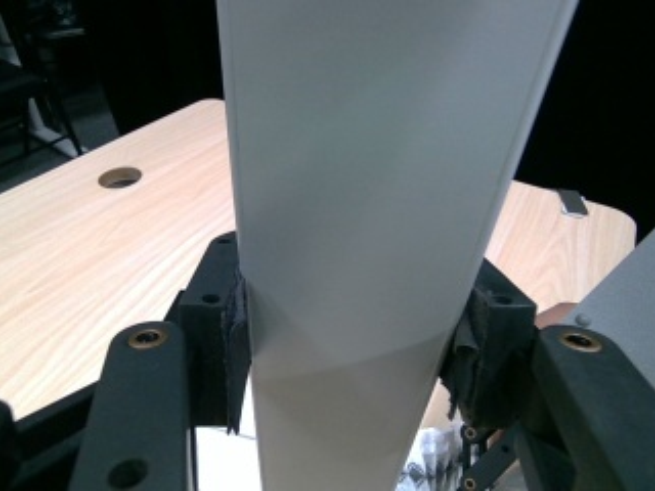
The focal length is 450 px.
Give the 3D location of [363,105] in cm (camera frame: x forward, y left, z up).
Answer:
(6.0, -0.5, 1.9)

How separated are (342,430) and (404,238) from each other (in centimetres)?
6.1

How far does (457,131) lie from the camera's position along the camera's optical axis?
0.062 meters

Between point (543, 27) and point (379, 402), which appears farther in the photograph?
point (379, 402)

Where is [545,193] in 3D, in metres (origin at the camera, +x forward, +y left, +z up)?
(0.513, -0.244, 0.059)

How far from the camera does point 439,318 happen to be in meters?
0.084

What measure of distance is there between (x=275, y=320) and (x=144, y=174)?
482 mm

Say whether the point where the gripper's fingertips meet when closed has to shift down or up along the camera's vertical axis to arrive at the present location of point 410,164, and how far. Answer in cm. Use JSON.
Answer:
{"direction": "up", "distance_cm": 1.9}

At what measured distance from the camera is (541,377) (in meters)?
0.070

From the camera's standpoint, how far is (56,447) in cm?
6.1

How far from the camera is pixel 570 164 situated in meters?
0.987

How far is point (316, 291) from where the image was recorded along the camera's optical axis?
3.16 inches

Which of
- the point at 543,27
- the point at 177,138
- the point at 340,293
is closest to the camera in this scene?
the point at 543,27

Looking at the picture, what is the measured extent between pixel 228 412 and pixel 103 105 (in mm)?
2442

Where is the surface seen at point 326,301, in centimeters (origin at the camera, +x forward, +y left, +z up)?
(8.2, 0.0, -1.0)

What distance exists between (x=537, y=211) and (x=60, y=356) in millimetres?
466

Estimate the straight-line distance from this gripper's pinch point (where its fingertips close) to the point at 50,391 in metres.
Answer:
0.274

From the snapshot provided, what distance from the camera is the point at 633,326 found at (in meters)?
0.147

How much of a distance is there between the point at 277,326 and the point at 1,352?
32.7 cm

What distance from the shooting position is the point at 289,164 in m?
0.066

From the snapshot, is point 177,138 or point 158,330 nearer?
point 158,330

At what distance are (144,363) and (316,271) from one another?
0.103 ft

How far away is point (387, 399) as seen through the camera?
0.322 ft

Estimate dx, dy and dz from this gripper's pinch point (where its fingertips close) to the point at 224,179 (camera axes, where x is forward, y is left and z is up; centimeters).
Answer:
(39.6, 12.3, 8.5)

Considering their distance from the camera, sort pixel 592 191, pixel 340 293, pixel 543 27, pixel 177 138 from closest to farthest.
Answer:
pixel 543 27
pixel 340 293
pixel 177 138
pixel 592 191

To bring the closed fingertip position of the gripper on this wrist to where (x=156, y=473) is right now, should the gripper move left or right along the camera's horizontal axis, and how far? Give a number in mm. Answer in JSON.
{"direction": "left", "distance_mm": 21}

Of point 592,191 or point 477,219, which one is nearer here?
point 477,219
